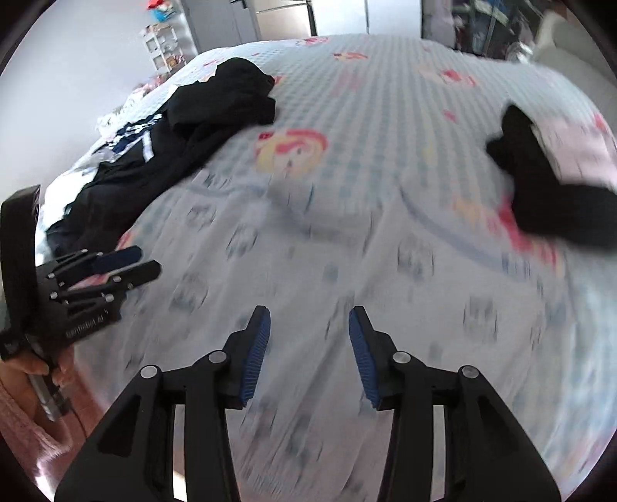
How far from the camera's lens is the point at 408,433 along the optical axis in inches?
1.74

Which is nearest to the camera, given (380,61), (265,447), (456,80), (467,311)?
(265,447)

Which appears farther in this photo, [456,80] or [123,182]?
[456,80]

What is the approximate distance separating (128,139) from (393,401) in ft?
2.133

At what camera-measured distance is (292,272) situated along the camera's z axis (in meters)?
0.212

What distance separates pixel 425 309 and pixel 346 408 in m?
0.105

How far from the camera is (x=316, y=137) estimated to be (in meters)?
0.338

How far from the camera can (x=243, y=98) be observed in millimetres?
367

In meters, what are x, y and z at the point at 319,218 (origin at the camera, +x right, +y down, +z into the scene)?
(0.012, -0.033, 0.243)

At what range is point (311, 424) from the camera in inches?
5.63

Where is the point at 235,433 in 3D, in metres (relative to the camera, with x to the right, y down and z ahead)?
(-0.058, 0.147, 0.142)

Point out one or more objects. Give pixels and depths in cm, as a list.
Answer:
- pale printed garment [347, 247]: 21.6 cm

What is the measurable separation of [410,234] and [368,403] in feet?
0.532

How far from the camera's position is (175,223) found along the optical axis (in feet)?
0.858

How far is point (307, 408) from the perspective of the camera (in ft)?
0.492

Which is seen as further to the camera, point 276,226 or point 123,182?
point 123,182

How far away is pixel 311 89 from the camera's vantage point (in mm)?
462

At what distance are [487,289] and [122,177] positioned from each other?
0.575m
